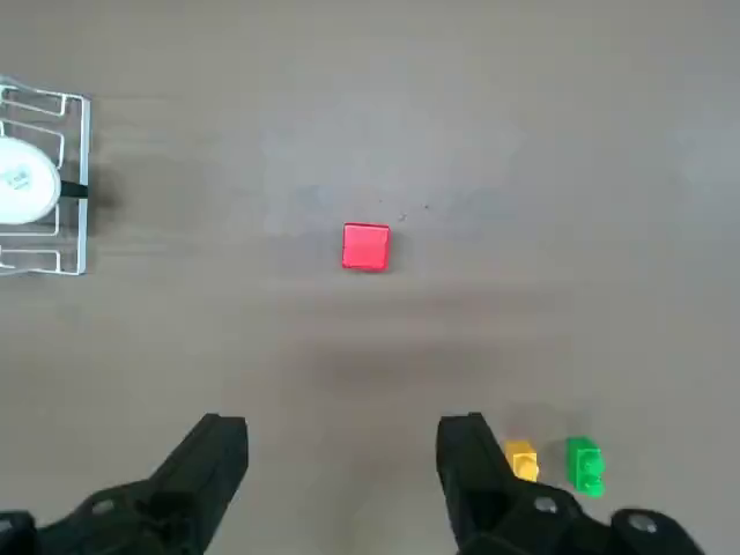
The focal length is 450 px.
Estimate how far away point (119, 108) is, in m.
0.566
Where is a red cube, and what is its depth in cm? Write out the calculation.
Position in the image: (365, 251)
Opposite edges: (365, 269), (367, 223)
Apparent size = √((367 - 365)² + (269 - 223)²) = 46 px
Real size ≈ 5.6 cm
Depth = focal length · real size / apparent size = 450 · 5.6 / 46 = 54.8 cm
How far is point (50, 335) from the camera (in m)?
0.603
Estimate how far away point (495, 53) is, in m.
0.558
